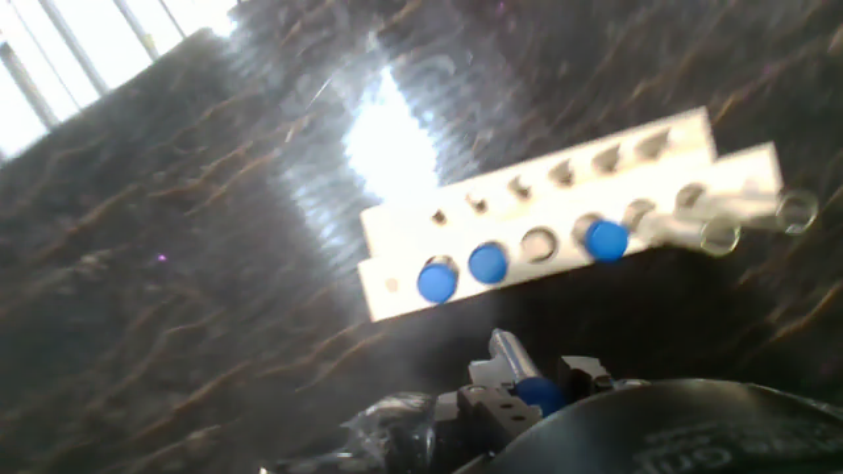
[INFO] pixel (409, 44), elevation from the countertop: 0.0 centimeters.
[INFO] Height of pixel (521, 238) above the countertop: 8.2 centimeters.
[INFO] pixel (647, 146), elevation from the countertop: 1.7 centimeters.
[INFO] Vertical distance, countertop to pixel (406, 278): 8.3 centimeters.
